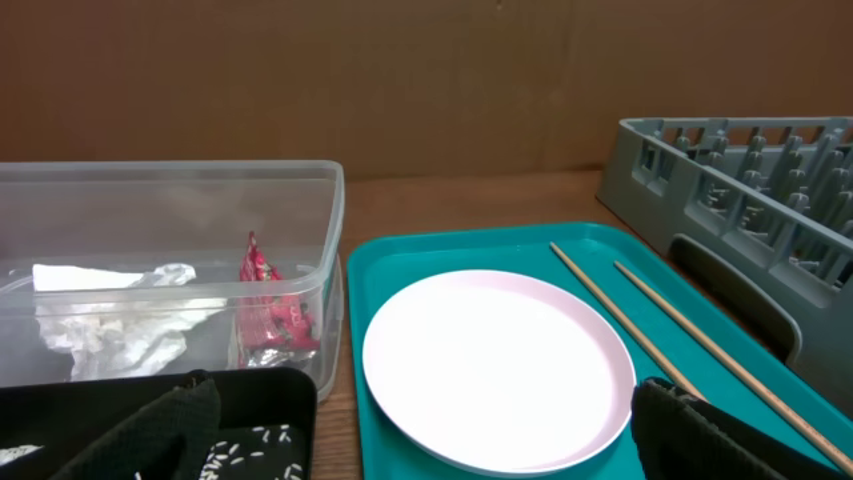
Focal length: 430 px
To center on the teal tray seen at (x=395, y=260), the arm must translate left.
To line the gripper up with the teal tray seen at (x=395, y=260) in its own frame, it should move 32 millimeters left and 133 millimeters down.
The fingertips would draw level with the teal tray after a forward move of 306 millimeters.
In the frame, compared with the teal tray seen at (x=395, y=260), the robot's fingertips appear lower.
